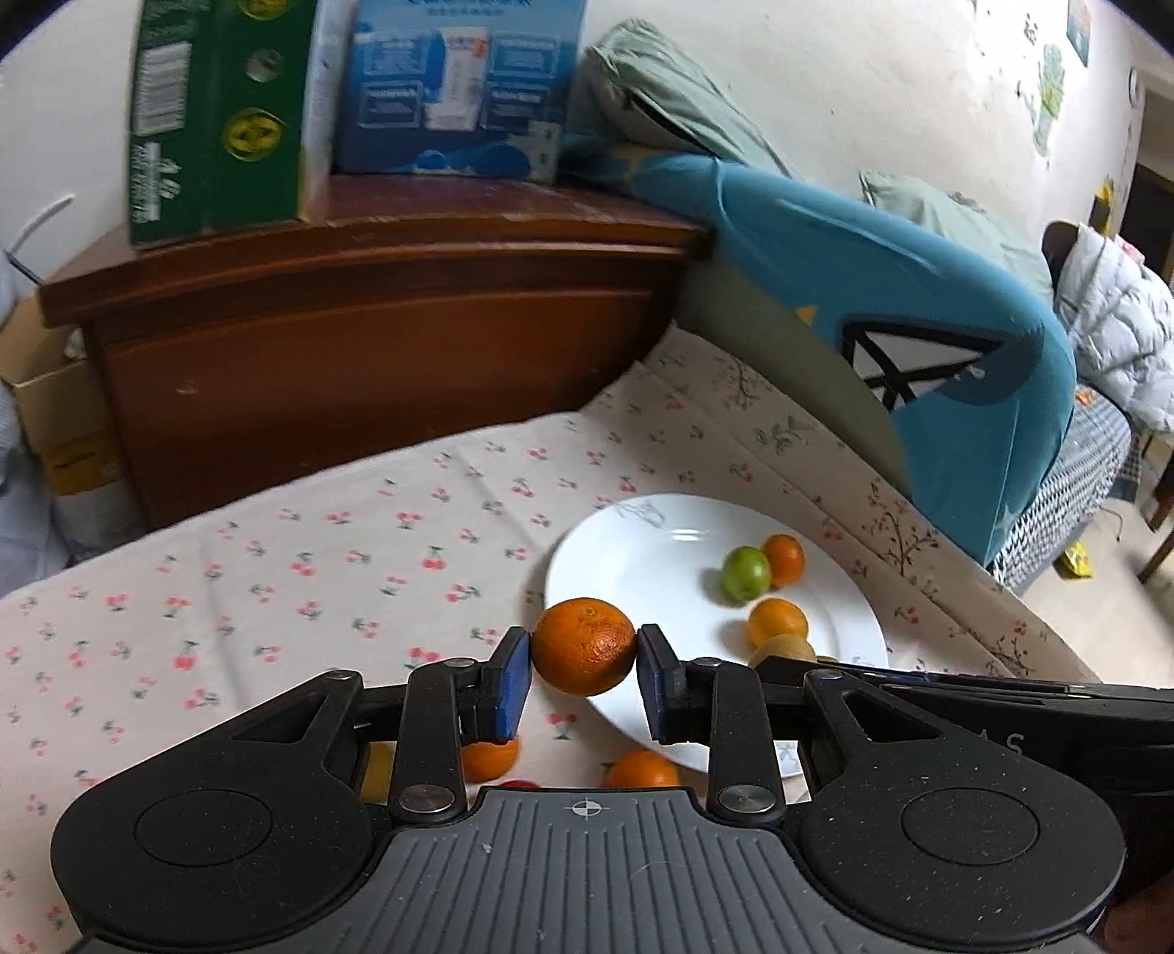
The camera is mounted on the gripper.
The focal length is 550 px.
1. If a hand at the photo's centre reaches for the green box seen at [234, 97], does it go left or right?
left
2. Should the photographer's focus distance for the green fruit seen at [748, 568] be set farther or nearer compared with that for the orange seen at [580, 643]?
farther
